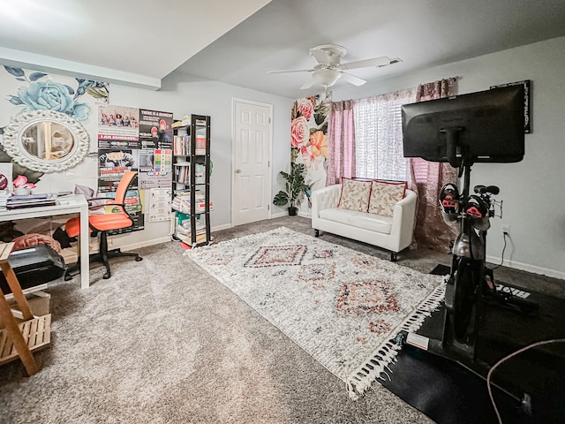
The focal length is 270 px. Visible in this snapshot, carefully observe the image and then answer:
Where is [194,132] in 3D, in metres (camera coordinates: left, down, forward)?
(1.09, -0.98, 3.35)

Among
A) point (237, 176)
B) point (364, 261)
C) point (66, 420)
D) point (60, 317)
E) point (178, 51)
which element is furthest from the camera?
point (237, 176)

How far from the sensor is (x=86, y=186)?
3133mm

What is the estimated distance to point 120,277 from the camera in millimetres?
2650

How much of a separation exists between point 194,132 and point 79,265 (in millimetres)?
1951

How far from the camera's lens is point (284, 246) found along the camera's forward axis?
361cm

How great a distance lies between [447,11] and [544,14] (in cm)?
83

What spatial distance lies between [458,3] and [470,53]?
125cm

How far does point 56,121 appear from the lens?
2.85 metres

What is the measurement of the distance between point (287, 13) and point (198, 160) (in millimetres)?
2039

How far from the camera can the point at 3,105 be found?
260cm

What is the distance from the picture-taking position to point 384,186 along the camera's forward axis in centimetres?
374

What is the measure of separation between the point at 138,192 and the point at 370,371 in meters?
3.33

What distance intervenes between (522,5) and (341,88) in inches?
104

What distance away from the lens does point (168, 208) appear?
3807 mm

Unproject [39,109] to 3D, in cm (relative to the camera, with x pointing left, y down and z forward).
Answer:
(250, -106, 276)

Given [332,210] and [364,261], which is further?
[332,210]

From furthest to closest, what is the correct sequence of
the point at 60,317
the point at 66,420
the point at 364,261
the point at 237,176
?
the point at 237,176
the point at 364,261
the point at 60,317
the point at 66,420

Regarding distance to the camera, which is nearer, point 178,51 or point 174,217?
point 178,51

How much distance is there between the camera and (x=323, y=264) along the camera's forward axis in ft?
9.83

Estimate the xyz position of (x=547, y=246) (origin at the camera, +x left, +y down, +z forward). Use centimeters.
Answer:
(-277, 36, 281)

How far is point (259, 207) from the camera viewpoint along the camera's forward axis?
16.6ft

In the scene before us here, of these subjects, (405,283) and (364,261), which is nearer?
(405,283)
